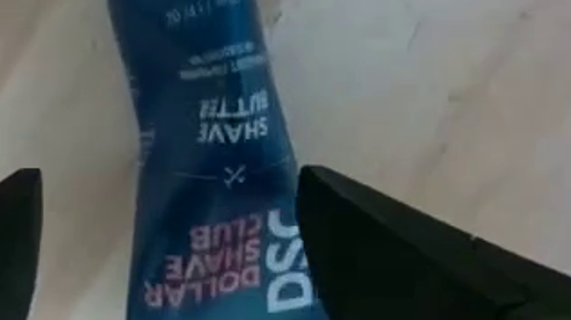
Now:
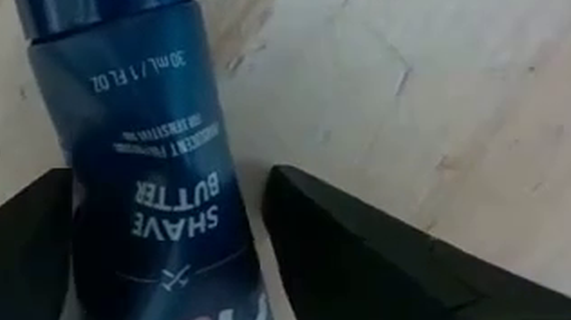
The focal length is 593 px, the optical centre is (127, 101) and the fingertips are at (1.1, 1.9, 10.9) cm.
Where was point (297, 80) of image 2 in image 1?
[325, 29]
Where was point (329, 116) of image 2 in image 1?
[354, 58]
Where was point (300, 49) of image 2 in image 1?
[328, 4]
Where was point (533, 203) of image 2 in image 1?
[530, 126]
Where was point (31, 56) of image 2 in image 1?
[110, 4]
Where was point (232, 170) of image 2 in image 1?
[276, 97]
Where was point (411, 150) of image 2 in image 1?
[422, 85]
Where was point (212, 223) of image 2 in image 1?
[263, 131]
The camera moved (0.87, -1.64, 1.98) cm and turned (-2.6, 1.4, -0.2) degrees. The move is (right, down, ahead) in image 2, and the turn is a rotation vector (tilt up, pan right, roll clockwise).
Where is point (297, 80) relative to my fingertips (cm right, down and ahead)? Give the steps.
Same point in image 1: (325, 29)
Lens distortion: small
Corrected for the turn = (325, 29) rotated by (2.6, -1.4, 0.2) degrees = (311, 3)
Disparity in y = 3 - 80 = -77 px
Pixels from centre = 3 - 101 = -98 px
Depth = (focal length * move down - pixels from centre * move ahead) / disparity = (593 * (-1.64) - (-98) * 1.98) / (-77) = (-972.52 - (-194.04)) / (-77) = -778.48 / (-77) = 10.1 cm
Right of the camera = (x - centre x) * depth / focal length = (297 - 127) * 10.1 / 593 = 2.9 cm
Down from the camera = (y - centre y) * depth / focal length = (80 - 101) * 10.1 / 593 = -0.4 cm
From the fingertips = (right, down, depth) - fingertips = (2.9, -0.4, 10.1) - (1.1, 1.9, 10.9) = (1.8, -2.3, -0.8) cm
If I closed now, would that point be between the fingertips? no
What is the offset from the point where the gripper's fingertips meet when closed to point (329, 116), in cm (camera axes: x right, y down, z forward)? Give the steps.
Same point in image 1: (354, 58)
Lens distortion: small
Corrected for the turn = (354, 58) rotated by (2.6, -1.4, 0.2) degrees = (339, 32)
Disparity in y = 32 - 116 = -84 px
Pixels from centre = 32 - 101 = -69 px
Depth = (focal length * move down - pixels from centre * move ahead) / disparity = (593 * (-1.64) - (-69) * 1.98) / (-84) = (-972.52 - (-136.62)) / (-84) = -835.9 / (-84) = 10.0 cm
Right of the camera = (x - centre x) * depth / focal length = (329 - 127) * 10.0 / 593 = 3.4 cm
Down from the camera = (y - centre y) * depth / focal length = (116 - 101) * 10.0 / 593 = 0.3 cm
From the fingertips = (right, down, depth) - fingertips = (3.4, 0.3, 10.0) - (1.1, 1.9, 10.9) = (2.3, -1.6, -0.9) cm
If I closed now, would that point be between the fingertips? no
